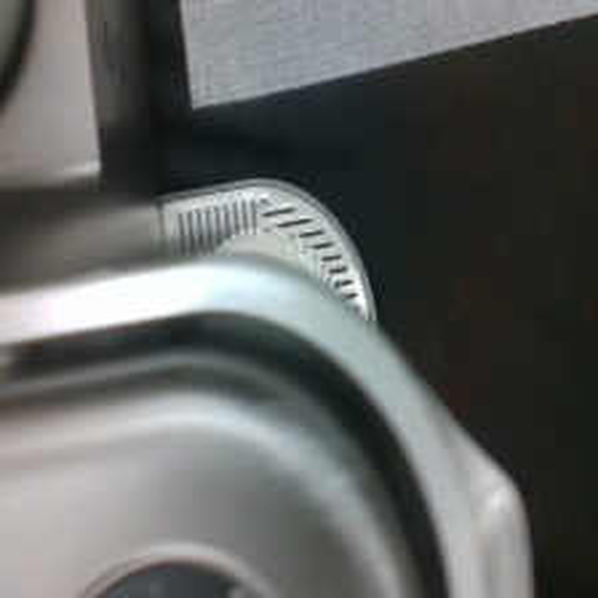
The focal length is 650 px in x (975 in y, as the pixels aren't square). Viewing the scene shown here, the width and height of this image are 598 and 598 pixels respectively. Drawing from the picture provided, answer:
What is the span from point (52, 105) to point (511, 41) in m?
0.280

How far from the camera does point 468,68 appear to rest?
0.422m

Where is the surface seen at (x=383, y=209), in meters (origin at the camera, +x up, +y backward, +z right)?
(0.039, -0.429, 0.049)

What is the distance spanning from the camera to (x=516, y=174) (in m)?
0.428

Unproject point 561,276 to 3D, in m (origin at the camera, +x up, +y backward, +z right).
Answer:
(0.010, -0.433, 0.166)

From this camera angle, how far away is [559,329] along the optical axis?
43.5cm

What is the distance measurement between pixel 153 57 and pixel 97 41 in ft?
0.381

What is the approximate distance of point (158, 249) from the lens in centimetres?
40.6

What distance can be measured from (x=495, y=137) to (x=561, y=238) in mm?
62

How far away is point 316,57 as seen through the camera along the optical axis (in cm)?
42.2

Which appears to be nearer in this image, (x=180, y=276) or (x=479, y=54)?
(x=180, y=276)

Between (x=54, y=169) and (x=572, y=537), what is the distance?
35.8 centimetres

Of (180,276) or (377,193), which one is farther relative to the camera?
(377,193)

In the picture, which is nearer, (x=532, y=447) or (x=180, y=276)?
(x=180, y=276)

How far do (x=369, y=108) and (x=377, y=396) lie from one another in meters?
0.294

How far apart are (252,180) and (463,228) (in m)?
0.139

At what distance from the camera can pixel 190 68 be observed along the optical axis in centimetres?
42.1

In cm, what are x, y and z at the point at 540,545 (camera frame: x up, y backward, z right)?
(-11.0, -44.6, 15.6)

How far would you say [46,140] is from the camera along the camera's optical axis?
29.1 cm

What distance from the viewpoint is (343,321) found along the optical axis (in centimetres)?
14.6

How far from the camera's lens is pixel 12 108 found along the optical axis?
0.290 metres
